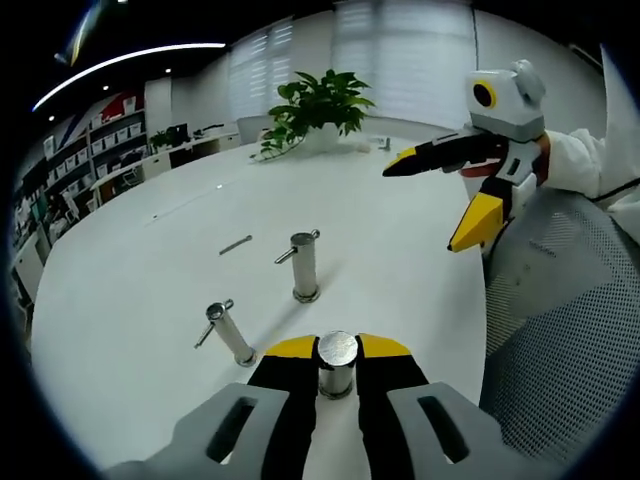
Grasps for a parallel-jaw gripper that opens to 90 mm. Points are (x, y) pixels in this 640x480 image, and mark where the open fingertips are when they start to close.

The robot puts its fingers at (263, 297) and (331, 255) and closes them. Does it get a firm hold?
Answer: Yes

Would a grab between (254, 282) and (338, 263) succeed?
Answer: Yes

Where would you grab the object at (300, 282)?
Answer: [[275, 266], [331, 275]]

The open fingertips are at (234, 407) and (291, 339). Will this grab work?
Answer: No

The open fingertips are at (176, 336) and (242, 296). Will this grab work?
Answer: No

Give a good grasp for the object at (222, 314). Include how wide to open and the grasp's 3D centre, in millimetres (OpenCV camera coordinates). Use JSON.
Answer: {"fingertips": [[198, 365], [255, 317]], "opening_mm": 57, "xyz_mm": [-72, 66, 120]}

